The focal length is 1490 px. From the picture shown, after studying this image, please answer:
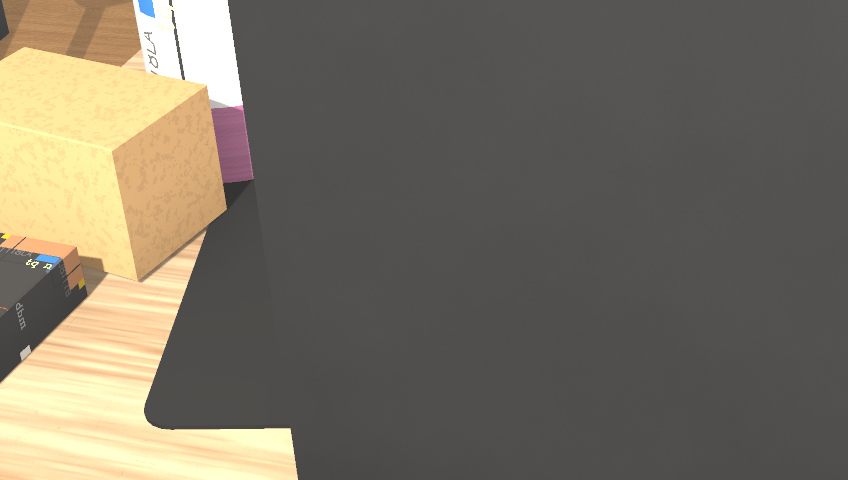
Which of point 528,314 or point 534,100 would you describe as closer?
point 534,100

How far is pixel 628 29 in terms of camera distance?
378 mm

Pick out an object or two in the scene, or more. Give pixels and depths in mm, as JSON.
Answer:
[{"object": "box", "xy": [105, 159], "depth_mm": 616}]

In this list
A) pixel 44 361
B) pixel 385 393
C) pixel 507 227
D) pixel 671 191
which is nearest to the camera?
pixel 671 191

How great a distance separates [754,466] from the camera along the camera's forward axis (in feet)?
1.428

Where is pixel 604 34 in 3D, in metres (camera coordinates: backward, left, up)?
(-0.381, -0.046, 0.053)

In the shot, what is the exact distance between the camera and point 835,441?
420mm

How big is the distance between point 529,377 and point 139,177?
246mm

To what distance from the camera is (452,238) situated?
0.434m

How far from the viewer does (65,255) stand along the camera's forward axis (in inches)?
24.48

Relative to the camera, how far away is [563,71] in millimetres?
391

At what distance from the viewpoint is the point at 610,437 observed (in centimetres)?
45.1

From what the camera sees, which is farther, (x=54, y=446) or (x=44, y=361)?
(x=44, y=361)

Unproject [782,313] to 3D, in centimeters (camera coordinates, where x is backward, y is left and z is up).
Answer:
(-40.4, -9.7, -2.0)

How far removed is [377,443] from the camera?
49.0 cm

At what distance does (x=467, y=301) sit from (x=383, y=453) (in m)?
0.075

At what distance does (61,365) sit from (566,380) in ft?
0.802

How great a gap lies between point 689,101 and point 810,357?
0.082m
